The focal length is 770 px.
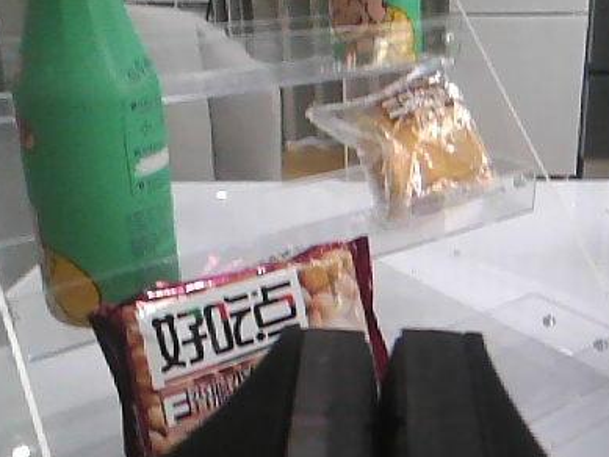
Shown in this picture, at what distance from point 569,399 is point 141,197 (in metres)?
0.294

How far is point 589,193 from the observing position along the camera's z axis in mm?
860

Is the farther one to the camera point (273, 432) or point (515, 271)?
point (515, 271)

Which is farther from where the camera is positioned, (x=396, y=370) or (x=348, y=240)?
(x=348, y=240)

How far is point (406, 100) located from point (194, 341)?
21.4 cm

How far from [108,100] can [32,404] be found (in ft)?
0.437

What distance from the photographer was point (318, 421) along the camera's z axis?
0.297 ft

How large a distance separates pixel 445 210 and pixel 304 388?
15.71 inches

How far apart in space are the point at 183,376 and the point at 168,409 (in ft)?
0.050

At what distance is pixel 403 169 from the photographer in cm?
47.1

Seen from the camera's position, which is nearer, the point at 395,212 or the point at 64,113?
the point at 64,113

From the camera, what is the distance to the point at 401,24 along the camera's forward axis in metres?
0.515

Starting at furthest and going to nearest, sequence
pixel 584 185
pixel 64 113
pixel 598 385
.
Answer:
pixel 584 185, pixel 598 385, pixel 64 113

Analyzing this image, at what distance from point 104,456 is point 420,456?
1.351ft

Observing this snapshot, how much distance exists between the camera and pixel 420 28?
0.522m

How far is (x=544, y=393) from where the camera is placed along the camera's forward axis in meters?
0.487

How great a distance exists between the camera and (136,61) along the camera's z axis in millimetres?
362

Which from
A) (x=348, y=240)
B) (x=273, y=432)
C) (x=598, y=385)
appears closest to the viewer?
(x=273, y=432)

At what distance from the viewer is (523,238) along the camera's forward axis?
0.740 m

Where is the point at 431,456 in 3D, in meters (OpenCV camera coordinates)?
(0.014, 0.024, 0.082)

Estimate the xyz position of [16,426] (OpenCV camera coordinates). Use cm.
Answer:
(-17.3, 12.0, 49.3)

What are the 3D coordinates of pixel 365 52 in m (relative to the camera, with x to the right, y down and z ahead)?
(0.041, -0.120, 0.517)

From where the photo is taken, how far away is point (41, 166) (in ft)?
1.193
